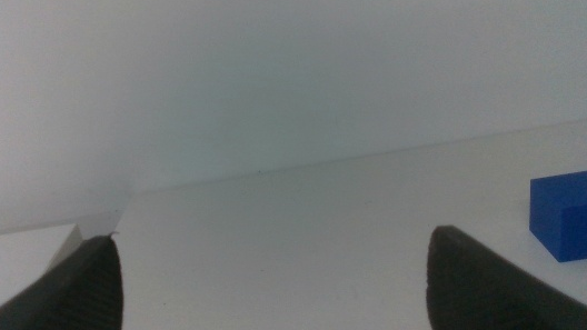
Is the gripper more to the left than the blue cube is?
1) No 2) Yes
2) Yes
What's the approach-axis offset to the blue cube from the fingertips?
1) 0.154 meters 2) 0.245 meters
2) 0.245 meters
